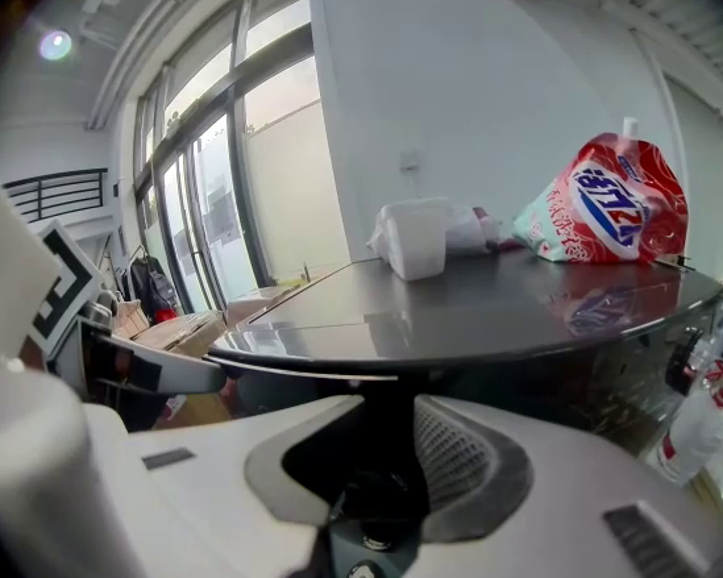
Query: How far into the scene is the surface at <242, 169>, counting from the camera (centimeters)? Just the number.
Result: 144.7
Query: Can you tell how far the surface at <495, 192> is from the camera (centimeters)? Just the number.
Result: 73.3
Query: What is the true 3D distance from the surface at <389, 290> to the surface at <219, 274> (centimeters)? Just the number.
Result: 228.5
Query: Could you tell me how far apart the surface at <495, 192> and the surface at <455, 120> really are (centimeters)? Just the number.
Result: 39.8
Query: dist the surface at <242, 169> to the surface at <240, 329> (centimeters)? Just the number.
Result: 187.0
